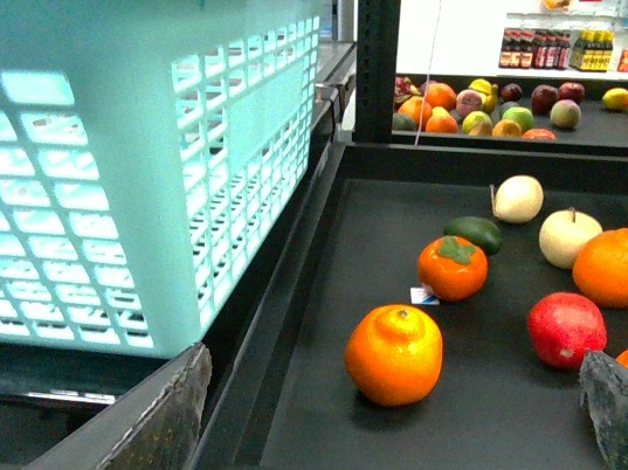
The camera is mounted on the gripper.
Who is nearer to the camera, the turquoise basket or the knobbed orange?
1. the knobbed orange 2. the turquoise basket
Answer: 2
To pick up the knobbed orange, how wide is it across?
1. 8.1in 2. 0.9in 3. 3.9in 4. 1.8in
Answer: 3
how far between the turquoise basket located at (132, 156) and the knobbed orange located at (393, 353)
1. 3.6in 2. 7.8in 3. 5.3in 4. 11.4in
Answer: 4
